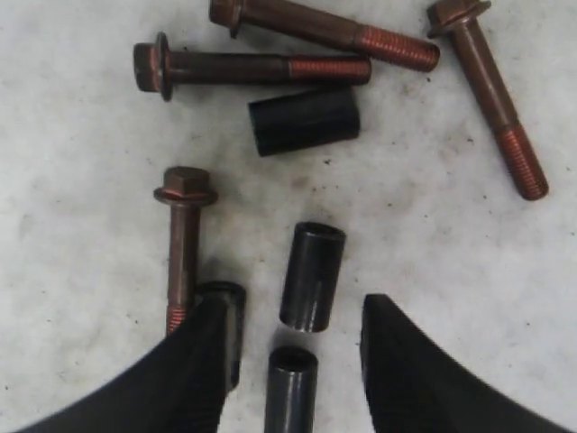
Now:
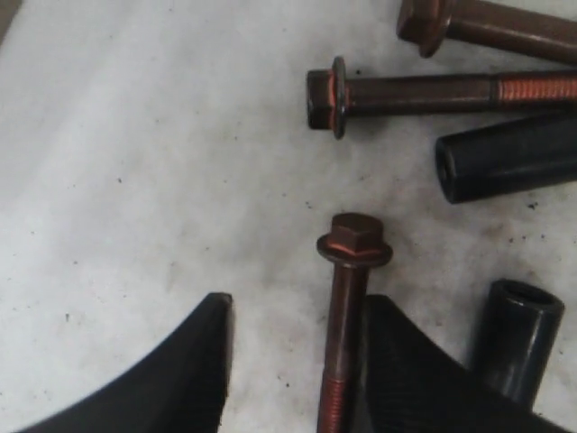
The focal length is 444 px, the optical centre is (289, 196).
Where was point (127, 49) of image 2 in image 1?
out of view
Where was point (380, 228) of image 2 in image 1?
[207, 176]
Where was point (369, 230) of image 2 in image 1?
[195, 176]
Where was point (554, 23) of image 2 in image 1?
[327, 16]
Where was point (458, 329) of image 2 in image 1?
[277, 264]
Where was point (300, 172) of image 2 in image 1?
[141, 132]
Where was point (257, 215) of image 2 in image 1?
[103, 170]
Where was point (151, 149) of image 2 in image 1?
[0, 109]
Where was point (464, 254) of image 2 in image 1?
[279, 202]
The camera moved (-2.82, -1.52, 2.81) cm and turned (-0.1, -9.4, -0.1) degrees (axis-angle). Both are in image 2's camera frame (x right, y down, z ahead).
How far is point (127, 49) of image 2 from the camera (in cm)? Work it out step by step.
Same point in image 1: out of view, so can't triangulate
Estimated depth: about 12.9 cm
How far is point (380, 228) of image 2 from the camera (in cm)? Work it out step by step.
Same point in image 1: (207, 176)
Lens distortion: small
With the camera's turn undone = (207, 176) rotated by (0.1, 9.4, 0.1) degrees = (281, 175)
Parallax in x = 281 - 380 = -99 px
Pixels from centre = 281 - 289 = -8 px
Depth = (focal length * move right - pixels from centre * move ahead) / parallax = (444 * (-2.82) - (-8) * 2.81) / (-99) = (-1252.08 - (-22.48)) / (-99) = -1229.6 / (-99) = 12.4 cm
